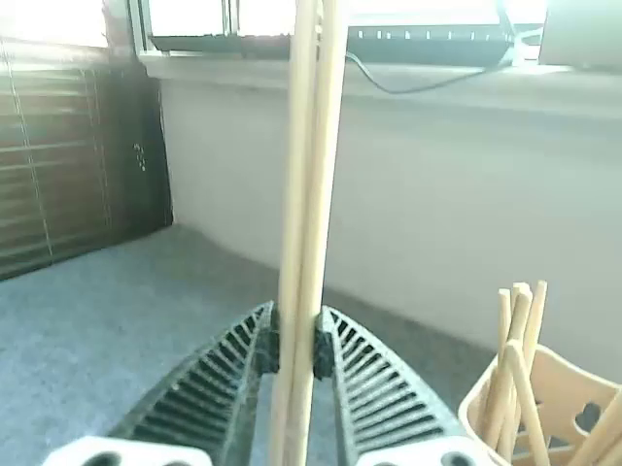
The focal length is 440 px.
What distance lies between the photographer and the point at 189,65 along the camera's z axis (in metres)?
0.57

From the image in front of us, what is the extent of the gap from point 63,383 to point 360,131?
1.264ft

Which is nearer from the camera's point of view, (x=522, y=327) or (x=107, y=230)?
(x=522, y=327)

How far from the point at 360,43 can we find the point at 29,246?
510 mm

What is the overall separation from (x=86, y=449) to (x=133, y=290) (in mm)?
537

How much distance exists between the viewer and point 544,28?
0.32m

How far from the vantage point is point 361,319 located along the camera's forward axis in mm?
516

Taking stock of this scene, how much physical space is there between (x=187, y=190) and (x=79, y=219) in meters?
0.16

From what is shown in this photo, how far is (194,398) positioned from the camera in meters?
0.09

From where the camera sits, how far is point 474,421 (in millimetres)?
184

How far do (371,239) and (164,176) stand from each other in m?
0.39

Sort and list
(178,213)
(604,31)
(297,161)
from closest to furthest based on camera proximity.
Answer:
(297,161) → (604,31) → (178,213)

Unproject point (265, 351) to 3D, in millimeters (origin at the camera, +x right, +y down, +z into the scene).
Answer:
(-14, 30, 111)

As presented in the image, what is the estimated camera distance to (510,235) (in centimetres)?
42.0

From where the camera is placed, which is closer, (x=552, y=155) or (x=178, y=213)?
(x=552, y=155)

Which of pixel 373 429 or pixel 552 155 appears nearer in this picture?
pixel 373 429

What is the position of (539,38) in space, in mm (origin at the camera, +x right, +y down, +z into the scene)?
(165, -149, 334)

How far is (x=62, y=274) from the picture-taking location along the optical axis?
60.0 cm

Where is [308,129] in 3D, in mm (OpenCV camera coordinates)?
(-4, -26, 111)

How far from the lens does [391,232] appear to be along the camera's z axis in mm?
501

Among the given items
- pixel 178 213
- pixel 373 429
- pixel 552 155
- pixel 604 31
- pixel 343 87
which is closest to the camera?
pixel 373 429

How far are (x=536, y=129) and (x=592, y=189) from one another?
68 mm

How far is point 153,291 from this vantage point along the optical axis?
56.3 cm
